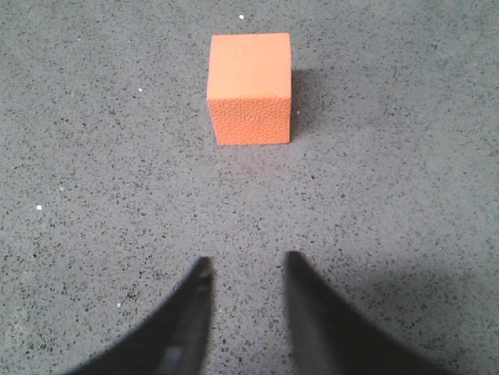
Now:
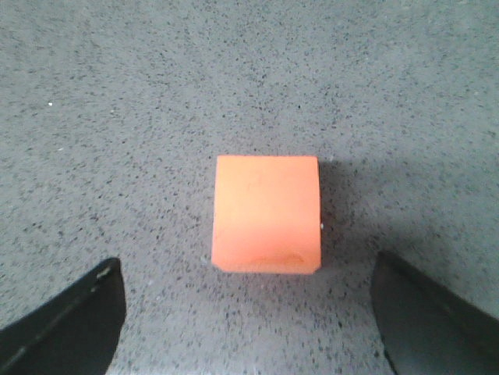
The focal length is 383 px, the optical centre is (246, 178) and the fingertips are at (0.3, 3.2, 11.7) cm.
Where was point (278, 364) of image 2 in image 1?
[261, 205]
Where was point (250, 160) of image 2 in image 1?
[238, 37]
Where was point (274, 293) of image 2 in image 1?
[258, 158]
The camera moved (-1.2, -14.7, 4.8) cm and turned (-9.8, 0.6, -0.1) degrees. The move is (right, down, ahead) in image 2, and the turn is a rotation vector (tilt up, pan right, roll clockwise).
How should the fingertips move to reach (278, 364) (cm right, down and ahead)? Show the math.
Same point in image 1: (261, 205)
Lens distortion: small
With the camera's turn undone = (261, 205) rotated by (9.8, -0.6, 0.1) degrees = (257, 139)
Parallax in y = 139 - 364 = -225 px
Pixels from centre = 139 - 178 = -39 px
Depth = (focal length · move down - pixels from centre · move ahead) / parallax = (383 · (-14.7) - (-39) · 4.8) / (-225) = (-5630.1 - (-187.2)) / (-225) = -5442.9 / (-225) = 24.2 cm
Right of the camera ≈ 2.0 cm
Down from the camera ≈ 11.6 cm
From the fingertips = (right, down, depth) - fingertips = (2.0, 11.6, 24.2) - (0.3, 3.2, 11.7) = (1.7, 8.4, 12.5) cm
Between the fingers? no
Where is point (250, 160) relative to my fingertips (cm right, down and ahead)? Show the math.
Same point in image 1: (238, 37)
Lens distortion: small
With the camera's turn undone = (238, 37) rotated by (9.8, -0.6, 0.1) degrees = (233, -43)
Parallax in y = -43 - 160 = -203 px
Pixels from centre = -43 - 178 = -221 px
Depth = (focal length · move down - pixels from centre · move ahead) / parallax = (383 · (-14.7) - (-221) · 4.8) / (-203) = (-5630.1 - (-1060.8)) / (-203) = -4569.3 / (-203) = 22.5 cm
Right of the camera = (x - centre x) · depth / focal length = (250 - 246) · 22.5 / 383 = 0.2 cm
Down from the camera = (y - centre y) · depth / focal length = (160 - 178) · 22.5 / 383 = -1.1 cm
From the fingertips = (right, down, depth) - fingertips = (0.2, -1.1, 22.5) - (0.3, 3.2, 11.7) = (-0.1, -4.3, 10.8) cm
Between the fingers? no
